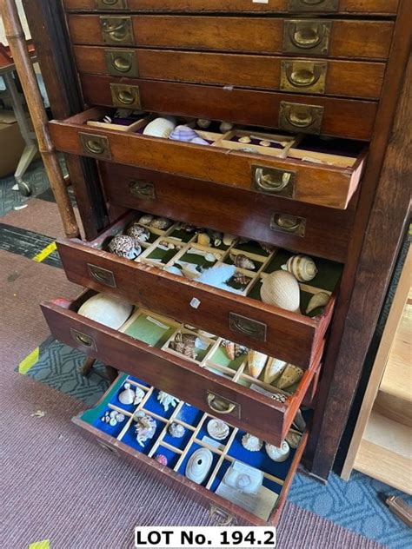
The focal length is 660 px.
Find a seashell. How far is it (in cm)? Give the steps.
Pixel: (106, 310)
Opposite edges: (81, 307), (130, 314)
Size in the image = √((130 - 81)² + (314 - 307)²) = 49 px
Actual size ≈ 11.7 cm
Depth = focal length × actual size / size in the image = 660 × 11.7 / 49 = 157.6 cm
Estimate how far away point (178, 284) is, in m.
1.326
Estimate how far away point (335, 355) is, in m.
1.426
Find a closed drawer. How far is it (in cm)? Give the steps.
Pixel: (237, 36)
Opposite edges: (70, 28), (391, 38)
Size in the image = √((391 - 70)² + (38 - 28)²) = 321 px
Actual size ≈ 56.0 cm
Depth = focal length × actual size / size in the image = 660 × 56.0 / 321 = 115.1 cm
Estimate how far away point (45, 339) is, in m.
2.129
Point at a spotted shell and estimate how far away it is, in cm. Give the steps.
Pixel: (301, 267)
Opposite edges: (286, 261), (316, 274)
Size in the image = √((316 - 286)² + (274 - 261)²) = 33 px
Actual size ≈ 7.0 cm
Depth = focal length × actual size / size in the image = 660 × 7.0 / 33 = 140.0 cm
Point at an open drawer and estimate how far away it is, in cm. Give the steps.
Pixel: (226, 160)
Opposite edges: (51, 134), (359, 178)
Size in the image = √((359 - 51)² + (178 - 134)²) = 311 px
Actual size ≈ 57.3 cm
Depth = focal length × actual size / size in the image = 660 × 57.3 / 311 = 121.6 cm
